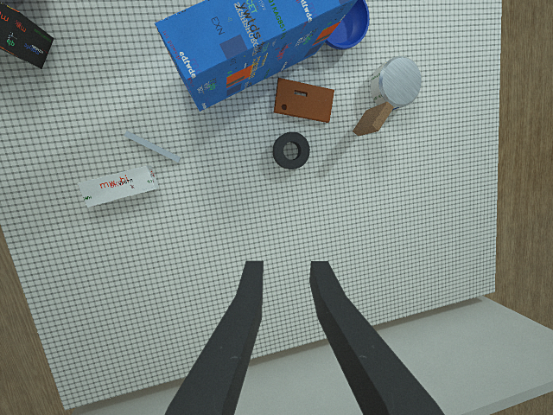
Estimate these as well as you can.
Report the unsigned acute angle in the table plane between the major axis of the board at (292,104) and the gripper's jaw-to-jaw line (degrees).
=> 7
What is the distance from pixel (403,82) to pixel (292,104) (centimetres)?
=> 20
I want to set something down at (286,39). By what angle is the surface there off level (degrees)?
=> 90
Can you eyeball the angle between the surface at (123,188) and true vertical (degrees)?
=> 90
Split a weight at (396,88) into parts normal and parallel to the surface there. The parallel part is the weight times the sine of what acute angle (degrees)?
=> 0
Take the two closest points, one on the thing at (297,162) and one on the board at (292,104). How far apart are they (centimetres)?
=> 3
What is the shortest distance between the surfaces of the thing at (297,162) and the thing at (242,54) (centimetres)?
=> 9
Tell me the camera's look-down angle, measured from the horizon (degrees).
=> 76
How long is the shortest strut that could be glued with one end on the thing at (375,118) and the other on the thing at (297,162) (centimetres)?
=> 9
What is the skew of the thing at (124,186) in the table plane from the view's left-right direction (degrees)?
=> 15
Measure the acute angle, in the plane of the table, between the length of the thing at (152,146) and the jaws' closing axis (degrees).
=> 26
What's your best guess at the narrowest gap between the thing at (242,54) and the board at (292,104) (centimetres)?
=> 1
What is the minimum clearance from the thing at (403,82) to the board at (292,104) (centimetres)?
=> 7
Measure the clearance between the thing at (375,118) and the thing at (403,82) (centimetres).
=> 2
